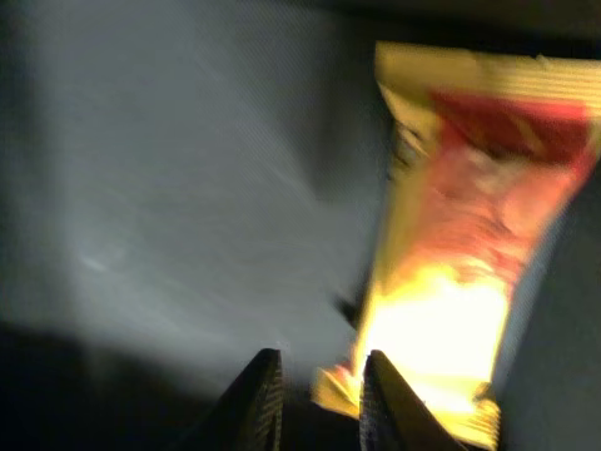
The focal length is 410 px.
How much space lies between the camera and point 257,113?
0.394 ft

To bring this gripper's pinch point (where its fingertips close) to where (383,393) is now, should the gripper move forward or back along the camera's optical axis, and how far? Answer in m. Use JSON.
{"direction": "back", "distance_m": 0.025}

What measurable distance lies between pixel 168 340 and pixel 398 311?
0.282ft

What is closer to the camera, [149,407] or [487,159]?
[487,159]

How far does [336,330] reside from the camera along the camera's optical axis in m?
0.149

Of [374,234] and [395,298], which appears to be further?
[374,234]

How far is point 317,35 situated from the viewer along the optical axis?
11.2 cm

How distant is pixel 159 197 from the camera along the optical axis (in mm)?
129

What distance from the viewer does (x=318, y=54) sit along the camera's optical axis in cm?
11.4

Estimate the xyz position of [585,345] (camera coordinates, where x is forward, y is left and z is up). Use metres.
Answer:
(0.105, -0.077, -0.032)

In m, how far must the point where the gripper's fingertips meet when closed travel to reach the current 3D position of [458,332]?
0.042

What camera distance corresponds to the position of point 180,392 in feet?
0.519

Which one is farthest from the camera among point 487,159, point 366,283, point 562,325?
point 366,283

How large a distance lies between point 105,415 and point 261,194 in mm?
110

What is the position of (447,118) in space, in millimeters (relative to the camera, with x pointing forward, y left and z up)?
(95, -35, 26)

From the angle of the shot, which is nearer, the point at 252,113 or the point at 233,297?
the point at 252,113

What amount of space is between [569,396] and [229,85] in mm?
130

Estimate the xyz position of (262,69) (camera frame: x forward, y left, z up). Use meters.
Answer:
(0.115, 0.011, 0.044)

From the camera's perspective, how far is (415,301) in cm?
10.8

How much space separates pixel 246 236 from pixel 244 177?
0.78 inches

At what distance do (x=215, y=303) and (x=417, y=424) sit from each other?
96 millimetres

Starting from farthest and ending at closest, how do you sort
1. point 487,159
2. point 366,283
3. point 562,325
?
1. point 366,283
2. point 562,325
3. point 487,159

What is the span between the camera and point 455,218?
0.099 meters

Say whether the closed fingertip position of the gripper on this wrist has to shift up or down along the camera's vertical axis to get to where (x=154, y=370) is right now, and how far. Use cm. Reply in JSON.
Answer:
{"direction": "down", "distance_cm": 2.0}

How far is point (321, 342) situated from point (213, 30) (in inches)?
4.30

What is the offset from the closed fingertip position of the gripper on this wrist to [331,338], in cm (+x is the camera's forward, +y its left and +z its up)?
(5.6, -0.8, -0.8)

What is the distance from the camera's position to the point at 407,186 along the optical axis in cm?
10.4
